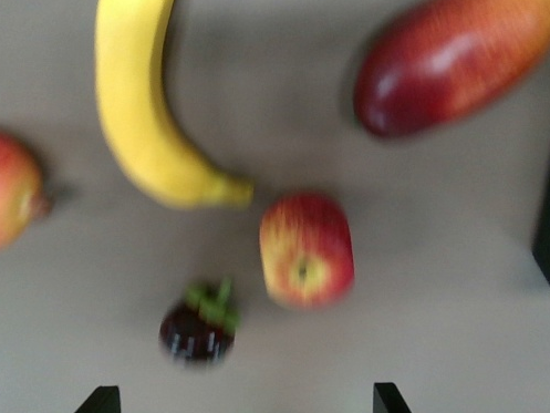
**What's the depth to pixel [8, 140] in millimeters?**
Approx. 284 mm.

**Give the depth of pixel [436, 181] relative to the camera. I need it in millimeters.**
Approx. 313 mm.

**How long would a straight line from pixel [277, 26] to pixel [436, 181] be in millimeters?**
Approx. 155 mm.

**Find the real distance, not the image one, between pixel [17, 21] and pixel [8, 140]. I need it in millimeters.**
Approx. 74 mm.

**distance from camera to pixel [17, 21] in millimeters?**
Approx. 259 mm.

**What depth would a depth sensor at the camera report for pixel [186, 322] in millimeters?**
Approx. 328 mm.

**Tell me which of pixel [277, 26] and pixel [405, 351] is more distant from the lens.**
Pixel [405, 351].

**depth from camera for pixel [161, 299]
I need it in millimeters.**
Approx. 373 mm.

